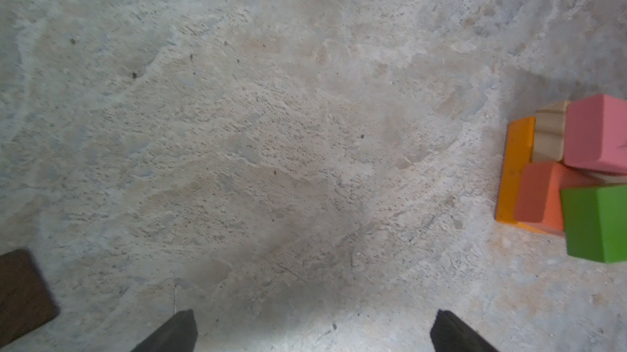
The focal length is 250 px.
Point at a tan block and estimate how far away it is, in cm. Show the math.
Position in the image: (552, 113)
Opposite edges: (546, 160), (553, 103)
Size in pixels = sqrt((553 - 546)**2 + (160 - 103)**2) = 57 px
Physical size ~ 2.8 cm
Depth = focal length * physical size / size in pixels = 250 * 2.8 / 57 = 12.3 cm
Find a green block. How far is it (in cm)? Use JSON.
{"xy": [608, 214], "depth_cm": 11.0}
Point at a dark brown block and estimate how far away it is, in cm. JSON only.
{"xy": [17, 309], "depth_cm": 9.8}
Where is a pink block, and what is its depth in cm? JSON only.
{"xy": [610, 126], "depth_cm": 11.3}
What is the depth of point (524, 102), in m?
0.159
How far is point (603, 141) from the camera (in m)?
0.112
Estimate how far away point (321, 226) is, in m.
0.129
